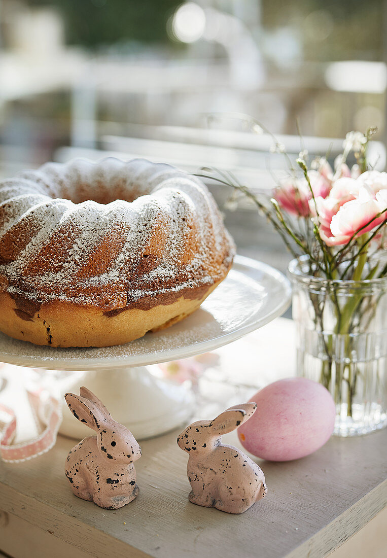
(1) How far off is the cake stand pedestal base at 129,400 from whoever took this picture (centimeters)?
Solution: 61.0 cm
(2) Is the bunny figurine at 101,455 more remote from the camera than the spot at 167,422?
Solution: no
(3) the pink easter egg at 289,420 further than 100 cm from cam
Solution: no
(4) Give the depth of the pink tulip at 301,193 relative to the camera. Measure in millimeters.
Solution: 623 mm
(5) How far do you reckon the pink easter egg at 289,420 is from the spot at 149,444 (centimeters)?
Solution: 10.4 cm
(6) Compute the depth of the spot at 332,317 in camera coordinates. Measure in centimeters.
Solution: 60.0 cm
